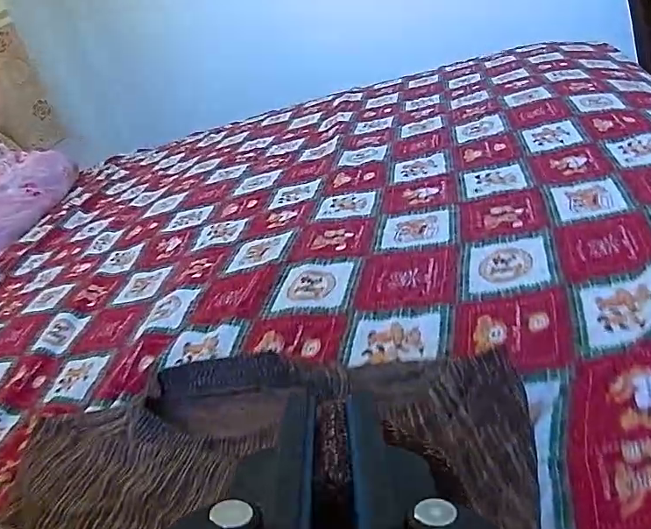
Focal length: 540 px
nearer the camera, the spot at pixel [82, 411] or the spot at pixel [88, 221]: The spot at pixel [82, 411]
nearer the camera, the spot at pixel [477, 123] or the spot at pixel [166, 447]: The spot at pixel [166, 447]
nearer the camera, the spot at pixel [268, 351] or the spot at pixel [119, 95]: The spot at pixel [268, 351]
